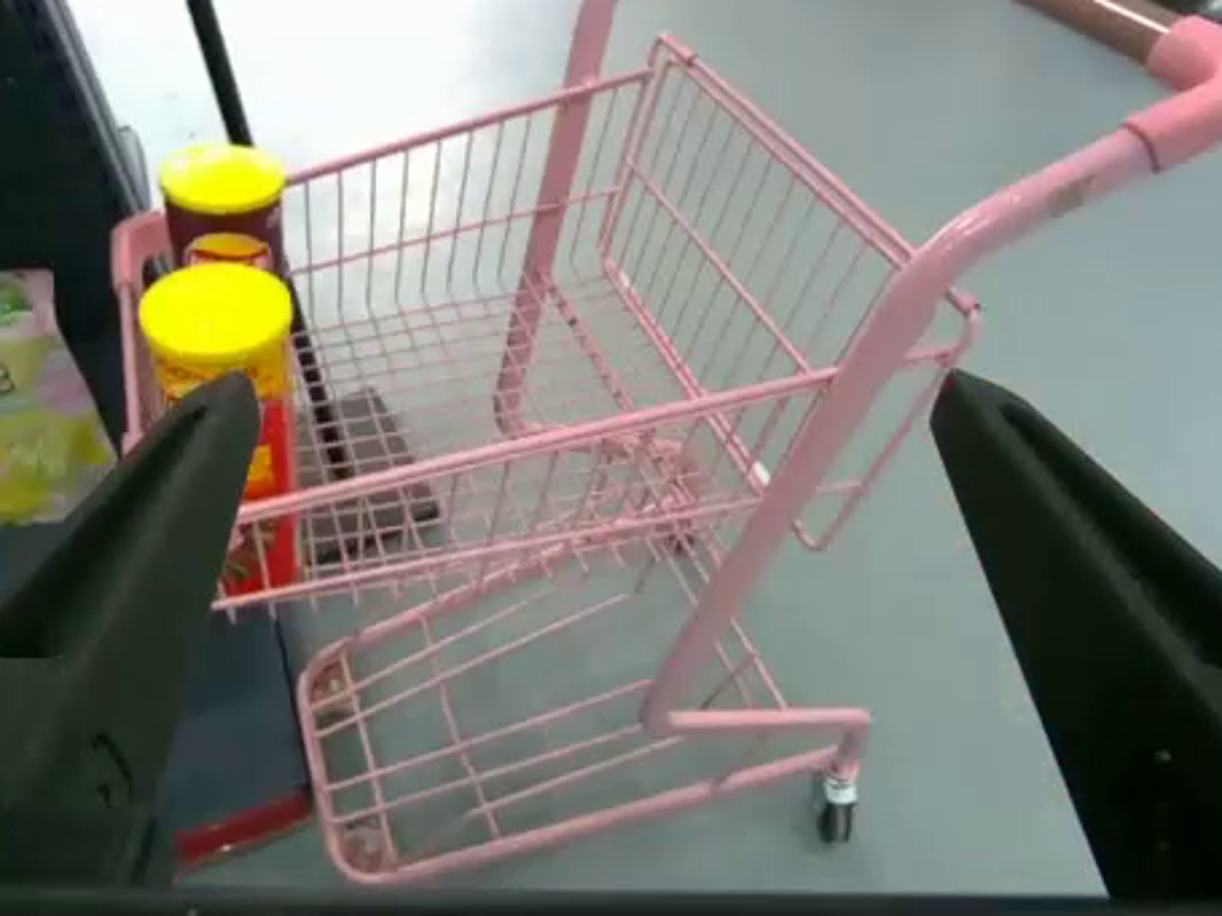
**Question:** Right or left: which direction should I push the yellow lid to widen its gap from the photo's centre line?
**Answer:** left

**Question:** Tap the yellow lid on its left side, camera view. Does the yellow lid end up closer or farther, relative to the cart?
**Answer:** closer

